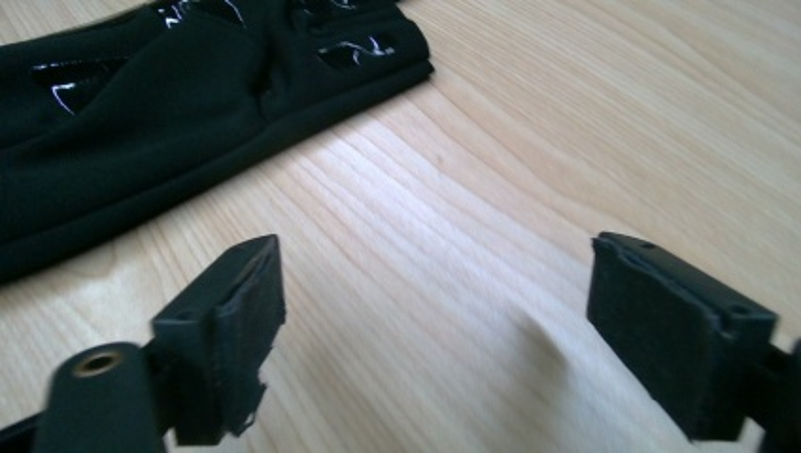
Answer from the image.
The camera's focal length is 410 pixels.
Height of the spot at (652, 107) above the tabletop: 0 mm
